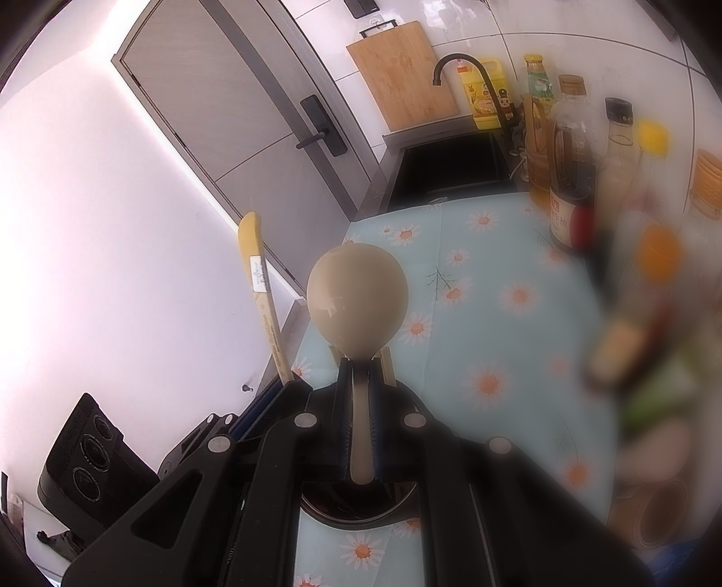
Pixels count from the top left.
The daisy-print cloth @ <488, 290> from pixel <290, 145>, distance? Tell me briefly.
About 104.2 cm.
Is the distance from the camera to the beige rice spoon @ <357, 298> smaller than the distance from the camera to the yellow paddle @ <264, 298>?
Yep.
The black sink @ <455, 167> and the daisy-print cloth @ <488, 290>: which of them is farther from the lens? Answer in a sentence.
The black sink is the more distant one.
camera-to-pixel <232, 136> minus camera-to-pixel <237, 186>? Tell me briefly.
Just about -24.3 cm.
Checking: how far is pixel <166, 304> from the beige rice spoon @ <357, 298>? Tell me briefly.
About 143.0 cm, straight-line.
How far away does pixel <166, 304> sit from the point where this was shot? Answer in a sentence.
Pixel <166, 304> sits about 115.6 cm away.
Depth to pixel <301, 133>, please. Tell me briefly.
Around 97.5 cm.
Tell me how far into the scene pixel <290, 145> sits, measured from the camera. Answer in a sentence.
I'd say 103.4 cm.
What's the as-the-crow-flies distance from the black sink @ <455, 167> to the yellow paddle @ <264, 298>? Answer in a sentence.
I'd say 91.3 cm.
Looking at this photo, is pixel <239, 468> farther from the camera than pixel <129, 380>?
Nope.
